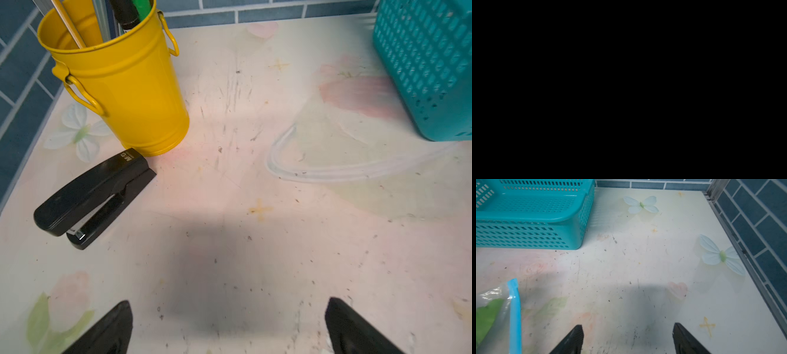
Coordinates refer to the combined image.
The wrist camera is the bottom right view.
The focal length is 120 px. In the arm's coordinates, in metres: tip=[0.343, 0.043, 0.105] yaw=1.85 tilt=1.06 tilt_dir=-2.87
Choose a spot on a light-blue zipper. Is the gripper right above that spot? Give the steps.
Light-blue zipper: pixel (514, 316)
Where the gripper would land: (624, 337)
Error right in the image ≈ -0.169 m
Error up in the image ≈ 0.028 m
Image right, in the arm's axes = (cos(yaw), sin(yaw)) = (cos(1.85), sin(1.85)) = (-0.276, 0.961)
Image up, in the arm's axes = (-sin(yaw), cos(yaw)) = (-0.961, -0.276)
Move = error right × image right + error up × image up = -0.169 × (-0.276, 0.961) + 0.028 × (-0.961, -0.276) = (0.020, -0.170) m
New position = tip + move = (0.343, 0.043) + (0.020, -0.170) = (0.363, -0.127) m
Length of the move = √(0.020² + (-0.170)²) = 0.171 m
Lined up (within 0.02 m)? 0.171 ≥ 0.02, so no
